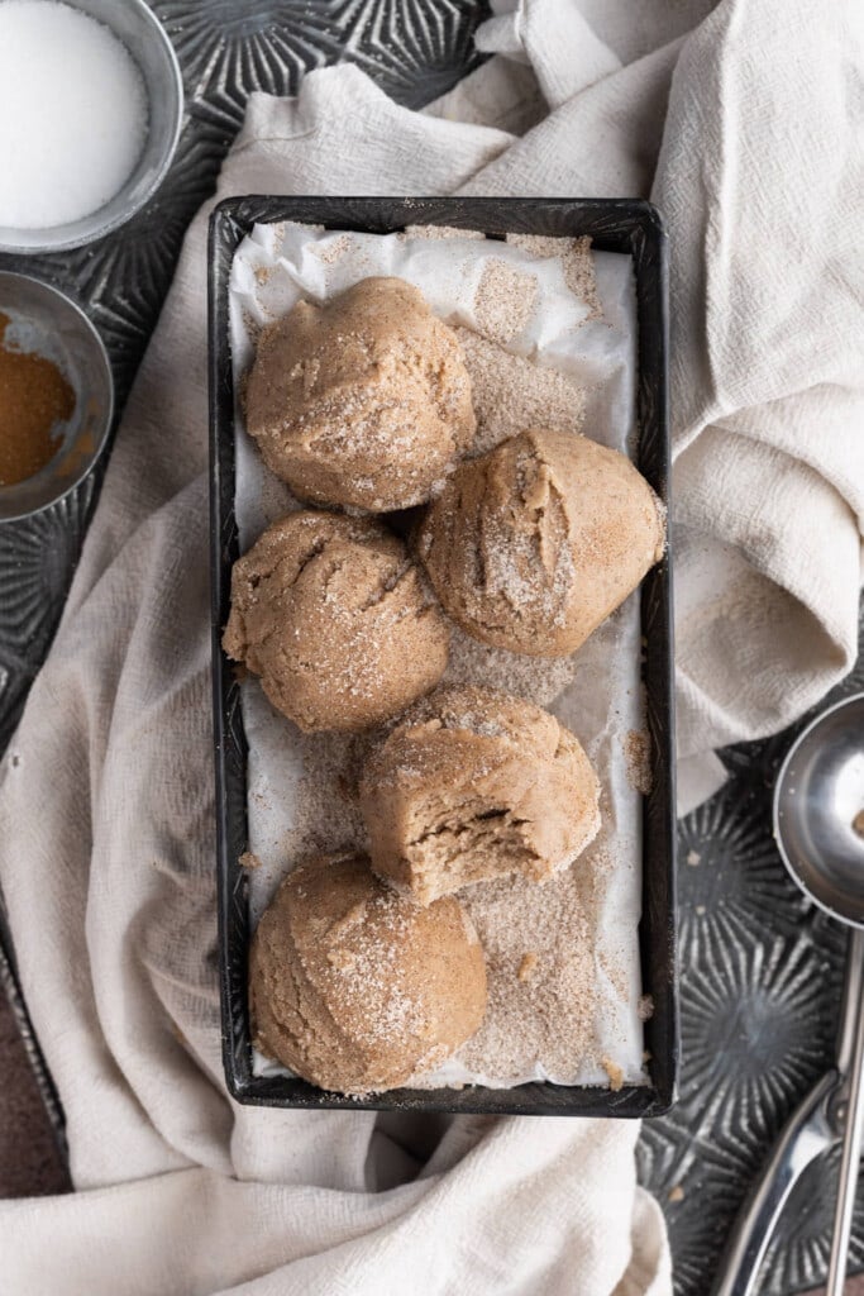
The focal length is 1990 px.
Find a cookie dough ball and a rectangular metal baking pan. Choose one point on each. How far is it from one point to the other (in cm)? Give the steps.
Cookie dough ball: at (542, 542), depth ≈ 48.9 cm
Rectangular metal baking pan: at (655, 668), depth ≈ 52.1 cm
Offset in the image plane ≈ 4.5 cm
Depth offset = 52.1 − 48.9 = 3.2 cm
Total distance = √(offset in the image plane² + depth offset²) = √(4.5² + 3.2²) = 5.5 cm
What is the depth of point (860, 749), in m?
0.60
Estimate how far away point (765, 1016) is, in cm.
61.5
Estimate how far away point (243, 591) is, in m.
0.51
